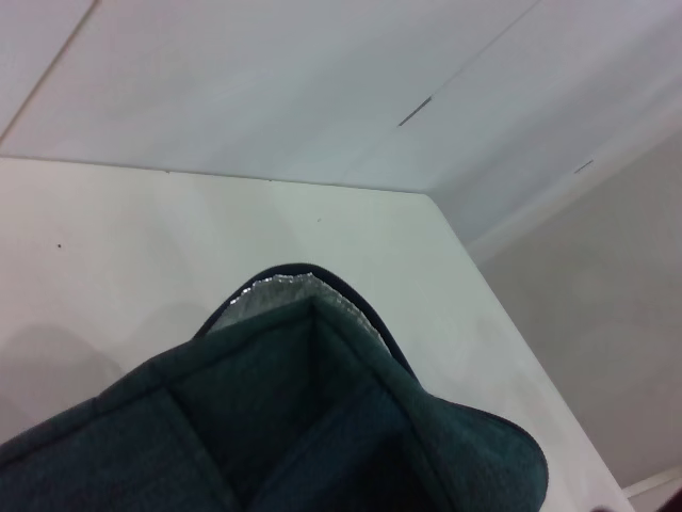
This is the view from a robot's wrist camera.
(1) What depth does the camera see the point at 142,33 at?
Solution: about 37.6 cm
(2) distance from camera to the point at 491,139?
Solution: about 82.8 cm
(3) Depth to the point at 303,24, please.
Solution: about 43.6 cm
(4) distance the point at 95,240 and the point at 491,139
Solution: about 55.6 cm
(5) the point at 590,361 further than 200 cm from cam
Solution: no
